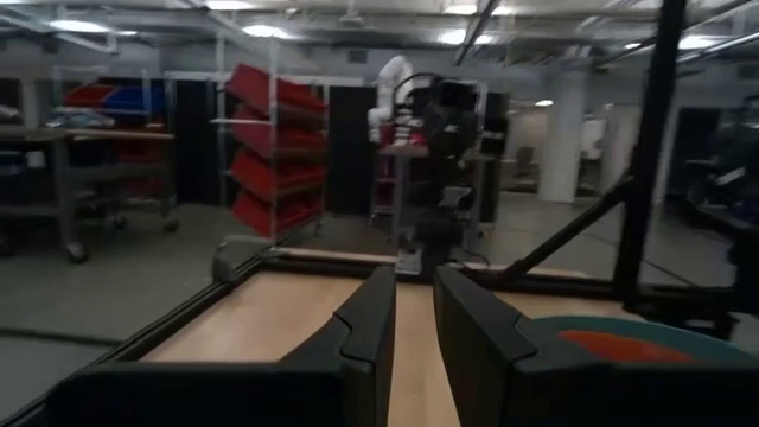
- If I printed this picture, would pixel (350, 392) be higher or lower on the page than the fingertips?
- Lower
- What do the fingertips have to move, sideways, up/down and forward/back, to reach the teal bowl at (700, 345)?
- Right 203mm, down 113mm, forward 114mm
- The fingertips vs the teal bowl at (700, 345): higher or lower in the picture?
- Higher
